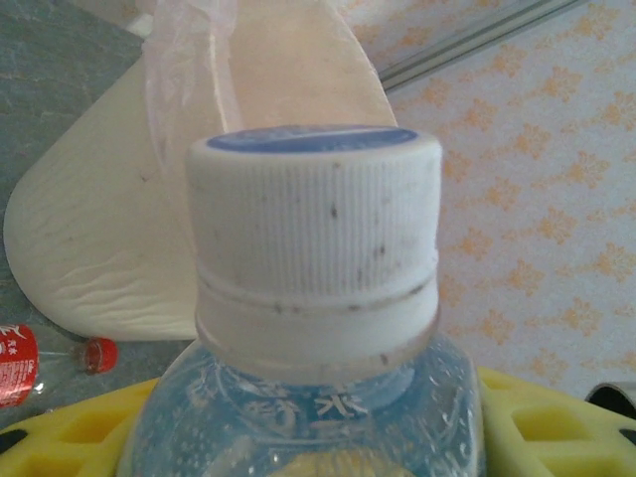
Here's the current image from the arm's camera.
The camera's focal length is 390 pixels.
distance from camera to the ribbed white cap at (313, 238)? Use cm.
6.1 centimetres

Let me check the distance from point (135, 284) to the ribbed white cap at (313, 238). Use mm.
207 millimetres

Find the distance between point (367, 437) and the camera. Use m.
0.061 metres

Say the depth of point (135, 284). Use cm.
23.6 centimetres

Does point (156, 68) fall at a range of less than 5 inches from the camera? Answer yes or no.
No

